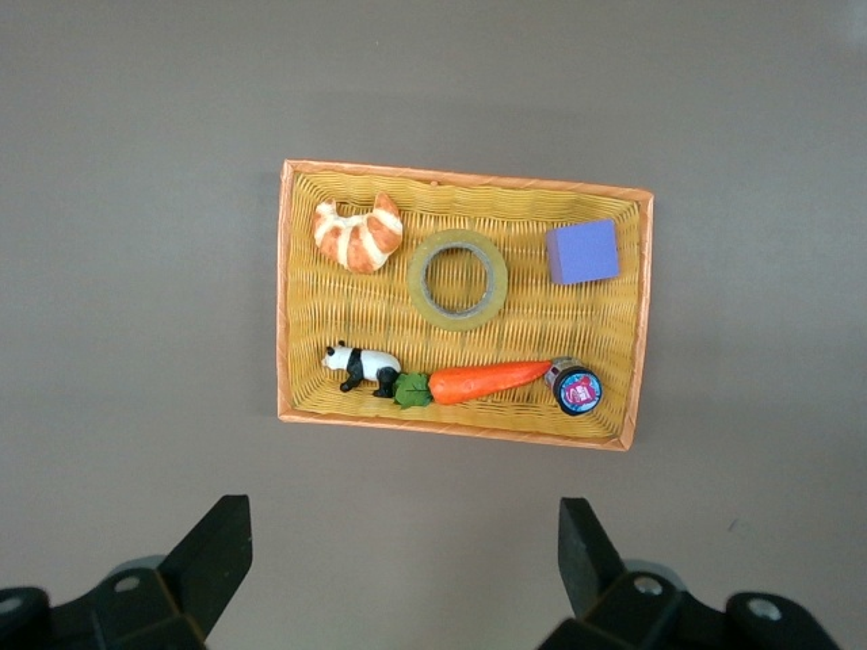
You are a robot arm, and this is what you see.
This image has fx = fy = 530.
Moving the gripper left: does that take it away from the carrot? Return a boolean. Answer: true
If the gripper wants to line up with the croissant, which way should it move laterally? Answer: left
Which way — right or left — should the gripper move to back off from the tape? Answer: left
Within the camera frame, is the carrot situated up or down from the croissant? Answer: down
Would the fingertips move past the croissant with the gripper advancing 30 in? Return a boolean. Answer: true
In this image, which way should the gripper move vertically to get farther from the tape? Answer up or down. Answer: down
